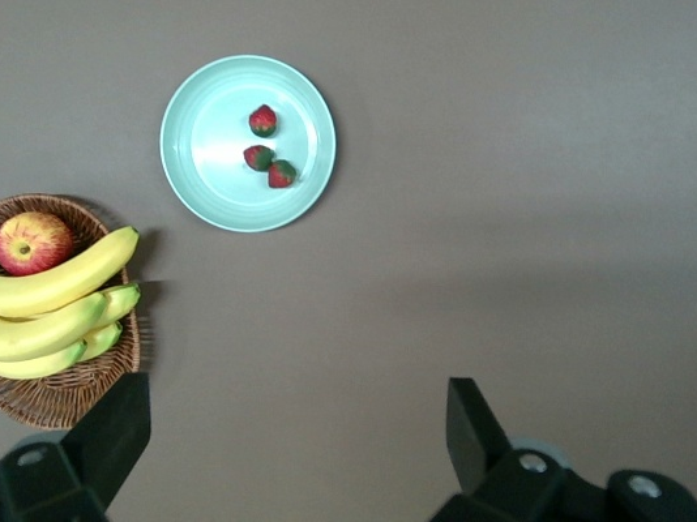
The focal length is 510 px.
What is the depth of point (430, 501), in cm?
61.7
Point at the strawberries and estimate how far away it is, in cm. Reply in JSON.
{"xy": [263, 120], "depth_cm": 56.1}
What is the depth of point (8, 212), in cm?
57.7
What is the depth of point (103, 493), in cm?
12.2
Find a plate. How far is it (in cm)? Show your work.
Location: (208, 162)
Edges: (159, 144), (336, 144)
Span in pixels = 336 − 159 = 177 px
Physical span ≈ 20.0 cm
Distance = focal length × physical span / span in pixels = 510 × 20.0 / 177 = 57.6 cm
